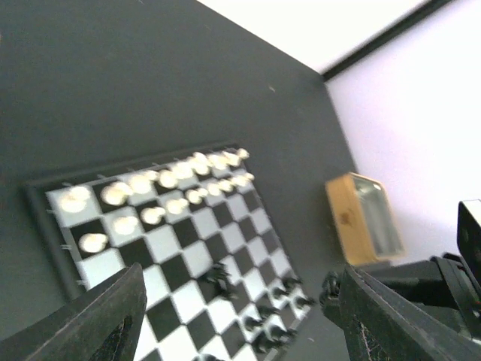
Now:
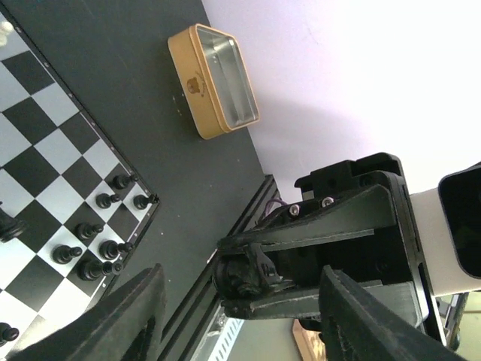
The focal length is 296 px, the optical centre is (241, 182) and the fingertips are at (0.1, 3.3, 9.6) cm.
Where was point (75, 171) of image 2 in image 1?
[265, 266]
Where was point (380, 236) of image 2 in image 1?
out of view
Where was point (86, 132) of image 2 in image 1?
[274, 242]
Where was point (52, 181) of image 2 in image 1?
[253, 270]
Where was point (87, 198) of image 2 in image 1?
[268, 288]
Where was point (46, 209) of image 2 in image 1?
[247, 288]
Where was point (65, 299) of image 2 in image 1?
[247, 360]
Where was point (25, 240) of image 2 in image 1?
[234, 304]
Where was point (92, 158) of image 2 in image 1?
[275, 260]
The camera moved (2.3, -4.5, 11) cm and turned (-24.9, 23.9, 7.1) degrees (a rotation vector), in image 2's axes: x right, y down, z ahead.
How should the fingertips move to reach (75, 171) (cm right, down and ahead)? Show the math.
In image 1: (265, 266)
Lens distortion: small
Corrected for the turn = (265, 266) rotated by (24.9, -23.9, -7.1) degrees = (139, 139)
Shift in x = 139 − 75 = 64 px
Pixels from centre = 139 − 241 = -102 px
Depth = (focal length × move right − pixels from centre × move ahead) / shift = (296 × 2.3 − (-102) × 11) / 64 = (680.8 − (-1122)) / 64 = 1802.8 / 64 = 28.2 cm
Right of the camera ≈ -16.0 cm
Down from the camera ≈ -1.1 cm
From the fingertips = (right, down, depth) − fingertips = (-16.0, -1.1, 28.2) − (0.1, 3.3, 9.6) = (-16.1, -4.4, 18.6) cm
Is that point where the fingertips would close? no
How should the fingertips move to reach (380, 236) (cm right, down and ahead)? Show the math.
In image 1: out of view, so can't triangulate
Estimated depth ≈ 13.9 cm
Right of the camera = (x − centre x) × depth / focal length = (380 − 241) × 13.9 / 296 = 6.5 cm
Down from the camera = (y − centre y) × depth / focal length = (236 − 182) × 13.9 / 296 = 2.5 cm
From the fingertips = (right, down, depth) − fingertips = (6.5, 2.5, 13.9) − (0.1, 3.3, 9.6) = (6.4, -0.8, 4.3) cm
Is that point where the fingertips would close? no
